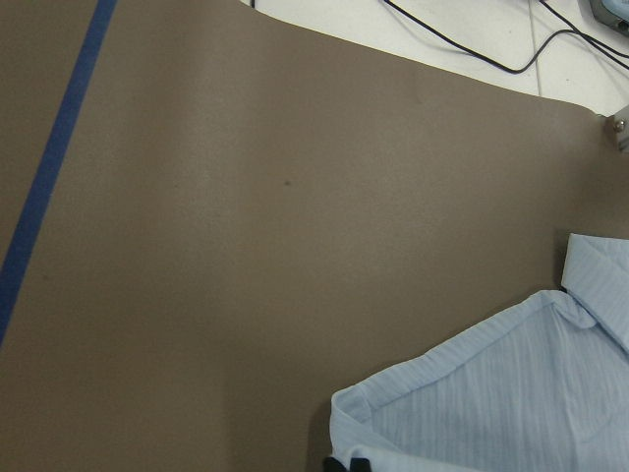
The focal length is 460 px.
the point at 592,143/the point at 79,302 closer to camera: The point at 79,302
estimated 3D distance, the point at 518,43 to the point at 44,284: 53.4 cm
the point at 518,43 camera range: 52.2 cm
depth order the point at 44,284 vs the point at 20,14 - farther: The point at 20,14
